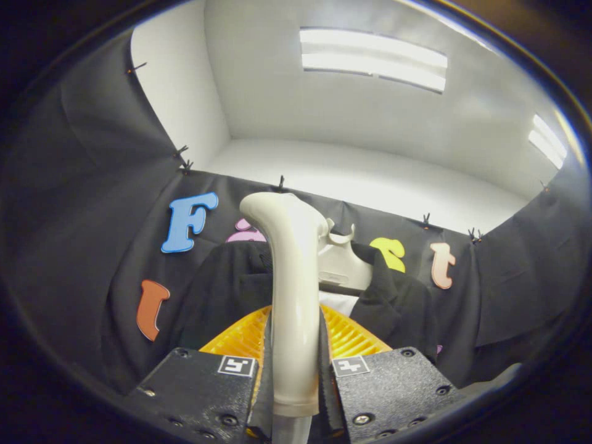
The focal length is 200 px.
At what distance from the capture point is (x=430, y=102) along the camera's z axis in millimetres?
1174

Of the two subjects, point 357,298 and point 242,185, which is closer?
point 357,298

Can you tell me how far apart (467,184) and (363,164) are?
127.3 centimetres

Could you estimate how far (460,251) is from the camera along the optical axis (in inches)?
32.97

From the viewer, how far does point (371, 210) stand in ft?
3.203

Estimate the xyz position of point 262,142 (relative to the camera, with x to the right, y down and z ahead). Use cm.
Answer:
(-40.4, -110.3, 223.3)

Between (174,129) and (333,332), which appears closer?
(333,332)

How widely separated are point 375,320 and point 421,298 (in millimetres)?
114

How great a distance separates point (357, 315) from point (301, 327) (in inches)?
6.47

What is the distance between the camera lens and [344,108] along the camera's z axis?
1.596 meters

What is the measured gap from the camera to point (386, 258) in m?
0.787

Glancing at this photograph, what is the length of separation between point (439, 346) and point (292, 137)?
2429mm

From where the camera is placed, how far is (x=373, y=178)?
1683 mm

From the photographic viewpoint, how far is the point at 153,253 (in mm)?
704

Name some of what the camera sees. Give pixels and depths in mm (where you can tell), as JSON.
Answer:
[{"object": "dark jacket", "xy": [226, 290], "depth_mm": 236}, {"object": "white hanger hook", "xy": [344, 239]}, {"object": "long light panel", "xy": [374, 58]}, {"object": "garment steamer", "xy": [293, 290], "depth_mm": 112}, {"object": "small square marker", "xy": [236, 365], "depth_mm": 55}, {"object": "pale neck form", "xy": [343, 268], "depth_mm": 301}]

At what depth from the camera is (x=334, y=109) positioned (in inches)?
64.66

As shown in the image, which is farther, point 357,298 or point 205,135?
point 205,135

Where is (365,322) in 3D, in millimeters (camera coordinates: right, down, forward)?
(88, 145, 216)
